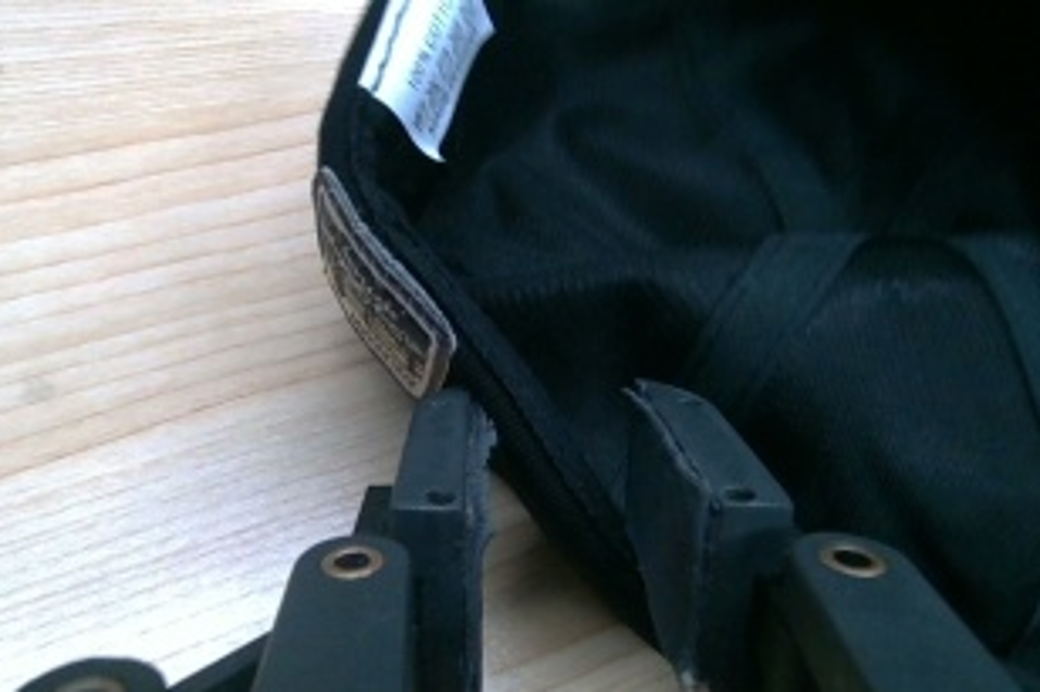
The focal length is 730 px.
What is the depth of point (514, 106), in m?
0.147
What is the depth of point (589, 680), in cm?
12.3
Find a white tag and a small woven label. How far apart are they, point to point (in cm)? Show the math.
White tag: at (427, 62), depth ≈ 9.2 cm
Small woven label: at (383, 308), depth ≈ 9.2 cm
Gap in the image plane ≈ 3.2 cm
Depth gap = 9.2 − 9.2 = 0.0 cm
Straight-line distance = √(gap in the image plane² + depth gap²) = √(3.2² + 0.0²) = 3.2 cm
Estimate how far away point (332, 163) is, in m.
0.087
